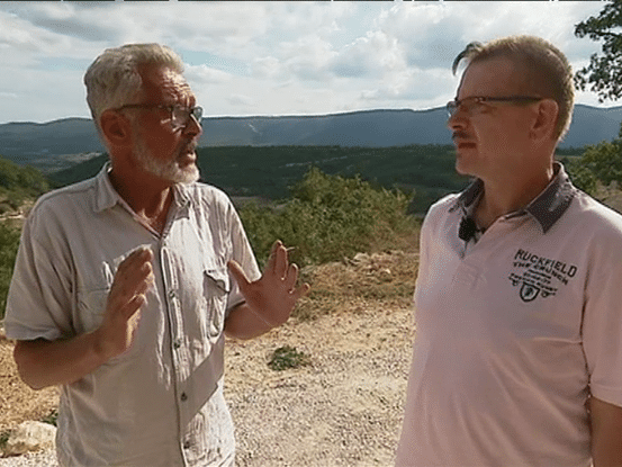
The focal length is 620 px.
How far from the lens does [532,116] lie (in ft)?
5.14

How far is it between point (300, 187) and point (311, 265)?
4.34 metres

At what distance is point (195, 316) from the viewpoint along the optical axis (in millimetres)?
1754

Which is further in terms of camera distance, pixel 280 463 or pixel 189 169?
pixel 280 463

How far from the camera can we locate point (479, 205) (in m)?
1.80

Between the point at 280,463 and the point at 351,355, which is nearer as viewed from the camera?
the point at 280,463

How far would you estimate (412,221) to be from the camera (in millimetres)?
12744

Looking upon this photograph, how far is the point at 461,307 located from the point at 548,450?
397 millimetres

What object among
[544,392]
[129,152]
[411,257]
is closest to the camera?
[544,392]

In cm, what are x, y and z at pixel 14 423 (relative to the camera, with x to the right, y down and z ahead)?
(-221, 141, 451)

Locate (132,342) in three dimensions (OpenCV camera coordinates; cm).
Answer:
(-48, 29, 163)

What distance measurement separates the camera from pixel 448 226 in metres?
1.83

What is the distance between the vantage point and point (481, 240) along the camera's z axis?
1635mm

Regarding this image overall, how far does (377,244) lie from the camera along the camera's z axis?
10877 mm

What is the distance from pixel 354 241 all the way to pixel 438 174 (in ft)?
103

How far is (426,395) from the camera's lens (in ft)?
5.51

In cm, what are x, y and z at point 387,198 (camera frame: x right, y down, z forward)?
(158, -72, 1288)

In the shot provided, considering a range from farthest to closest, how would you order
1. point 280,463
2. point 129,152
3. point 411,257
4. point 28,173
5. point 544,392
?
1. point 28,173
2. point 411,257
3. point 280,463
4. point 129,152
5. point 544,392

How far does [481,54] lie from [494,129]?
22 centimetres

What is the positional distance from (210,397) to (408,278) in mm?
7166

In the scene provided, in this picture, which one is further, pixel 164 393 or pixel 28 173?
pixel 28 173

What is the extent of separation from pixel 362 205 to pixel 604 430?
424 inches

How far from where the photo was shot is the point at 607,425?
56.9 inches
